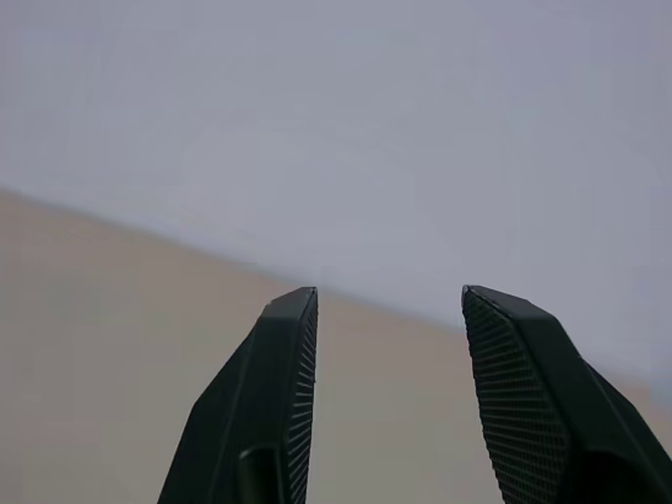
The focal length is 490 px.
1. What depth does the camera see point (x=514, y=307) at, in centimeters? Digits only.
8.2
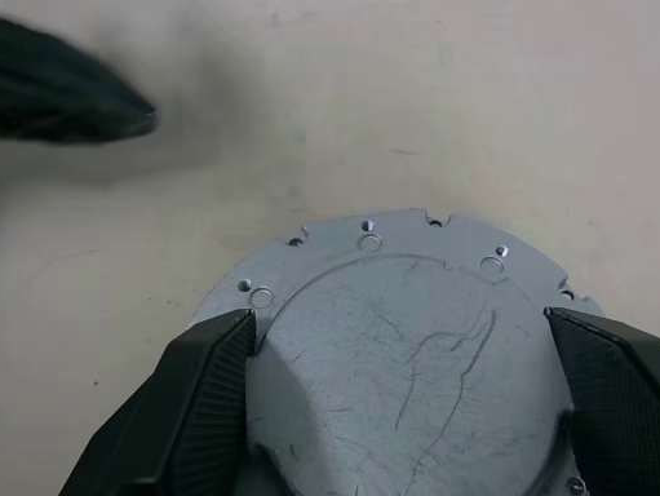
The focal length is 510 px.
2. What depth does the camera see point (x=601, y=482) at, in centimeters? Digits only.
7.5
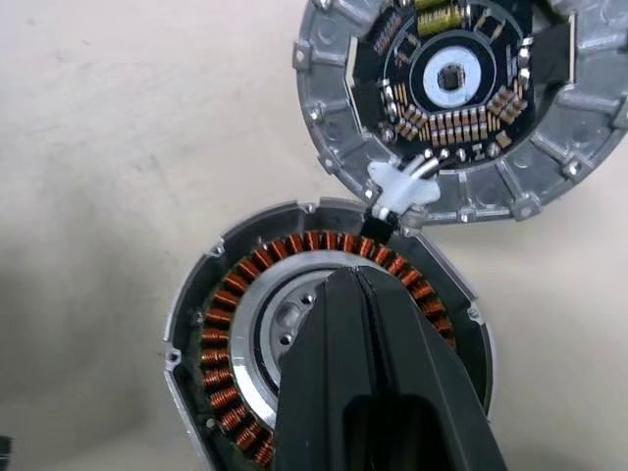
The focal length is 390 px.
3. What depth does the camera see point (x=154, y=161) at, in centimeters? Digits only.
16.9
